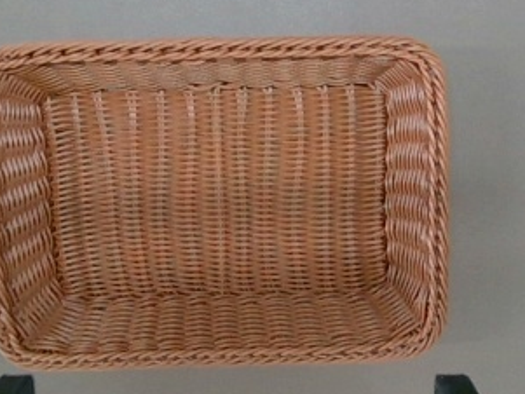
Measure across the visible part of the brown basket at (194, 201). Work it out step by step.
Real span ≈ 23.8 cm
Opposite edges: (205, 41), (214, 363)
Span in the image = sqrt((214 - 205)^2 + (363 - 41)^2) = 322 px
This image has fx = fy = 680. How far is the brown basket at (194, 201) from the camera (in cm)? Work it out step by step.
Distance from the camera = focal length * real span / span in the image = 680 * 23.8 / 322 = 50.3 cm
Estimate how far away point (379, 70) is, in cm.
51.4
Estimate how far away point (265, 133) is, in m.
0.544
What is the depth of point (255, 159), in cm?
54.6
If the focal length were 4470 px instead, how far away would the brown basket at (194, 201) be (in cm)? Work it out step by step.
Distance from the camera = focal length * real span / span in the image = 4470 * 23.8 / 322 = 330.4 cm
